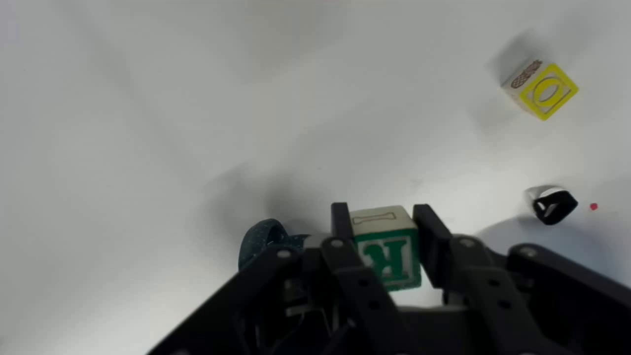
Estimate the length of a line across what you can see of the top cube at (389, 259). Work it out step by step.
Real span: about 4.0 cm
Edges: (381, 207), (395, 291)
Span in pixels = sqrt((395 - 381)^2 + (291 - 207)^2) = 85 px
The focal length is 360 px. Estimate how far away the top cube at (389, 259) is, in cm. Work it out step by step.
Distance from the camera = focal length * real span / span in pixels = 360 * 4.0 / 85 = 16.9 cm
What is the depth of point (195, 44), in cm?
27.7
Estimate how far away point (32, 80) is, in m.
0.295
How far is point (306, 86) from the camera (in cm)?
28.8
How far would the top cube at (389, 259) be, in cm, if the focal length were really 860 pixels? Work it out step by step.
Distance from the camera = focal length * real span / span in pixels = 860 * 4.0 / 85 = 40.5 cm
